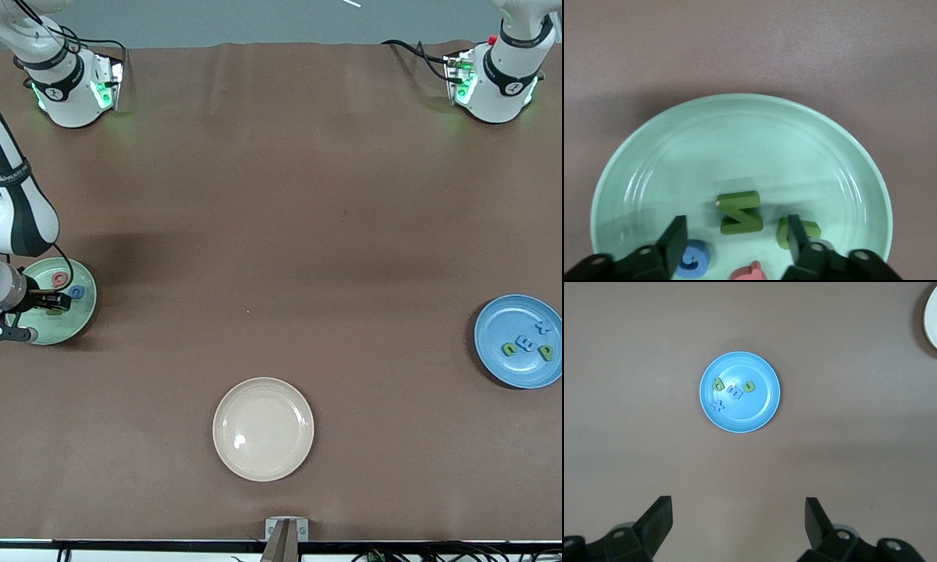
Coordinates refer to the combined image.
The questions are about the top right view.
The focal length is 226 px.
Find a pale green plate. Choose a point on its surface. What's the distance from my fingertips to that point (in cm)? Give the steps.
Where the fingertips would meet: at (737, 223), depth ≈ 16.4 cm
Pale green plate: at (739, 134), depth ≈ 15.2 cm
Forward = object depth - fingertip depth = 15.2 - 16.4 = -1.2 cm
Right of the fingertips ≈ 0.3 cm
Down from the fingertips ≈ -6.4 cm
Straight-line distance = sqrt(forward^2 + right^2 + down^2) = sqrt((-1.2)^2 + 0.3^2 + (-6.4)^2) = 6.5 cm
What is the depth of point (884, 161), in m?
0.161
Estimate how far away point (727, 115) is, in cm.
14.4
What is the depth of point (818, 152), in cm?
15.3
